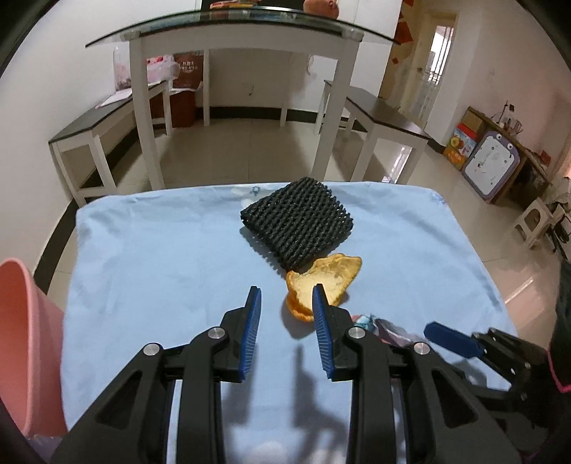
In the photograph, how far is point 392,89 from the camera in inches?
95.91

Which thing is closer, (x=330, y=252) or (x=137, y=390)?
(x=137, y=390)

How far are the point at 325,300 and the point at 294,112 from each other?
1.838 metres

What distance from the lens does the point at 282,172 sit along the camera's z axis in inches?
46.39

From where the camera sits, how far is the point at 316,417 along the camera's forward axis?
116 millimetres

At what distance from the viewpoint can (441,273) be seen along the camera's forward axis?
215 millimetres

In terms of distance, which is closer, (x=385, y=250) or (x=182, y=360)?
(x=182, y=360)

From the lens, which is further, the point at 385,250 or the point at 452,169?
the point at 452,169

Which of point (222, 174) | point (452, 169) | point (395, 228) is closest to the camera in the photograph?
point (395, 228)

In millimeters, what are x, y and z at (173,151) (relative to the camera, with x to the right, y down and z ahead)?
(-721, -535, 1191)

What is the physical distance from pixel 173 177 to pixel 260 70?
1073 mm

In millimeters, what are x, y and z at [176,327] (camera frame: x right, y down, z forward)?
(-87, 72, 147)

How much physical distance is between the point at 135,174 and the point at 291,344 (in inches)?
51.09

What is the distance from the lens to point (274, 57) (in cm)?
124.7

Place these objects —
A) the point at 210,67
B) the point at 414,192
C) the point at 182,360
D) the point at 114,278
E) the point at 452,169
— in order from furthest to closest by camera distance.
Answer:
the point at 452,169
the point at 210,67
the point at 414,192
the point at 114,278
the point at 182,360

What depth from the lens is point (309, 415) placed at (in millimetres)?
117

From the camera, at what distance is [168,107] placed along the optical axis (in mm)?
1197

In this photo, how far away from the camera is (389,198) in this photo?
10.77 inches

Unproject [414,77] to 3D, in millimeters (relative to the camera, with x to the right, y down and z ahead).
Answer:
(1821, -2238, 2107)

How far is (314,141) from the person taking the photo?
1.486 meters

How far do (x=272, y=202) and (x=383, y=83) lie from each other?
336.4 cm

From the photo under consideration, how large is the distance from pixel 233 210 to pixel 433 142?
280.2cm

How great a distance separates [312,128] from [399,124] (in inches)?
39.14
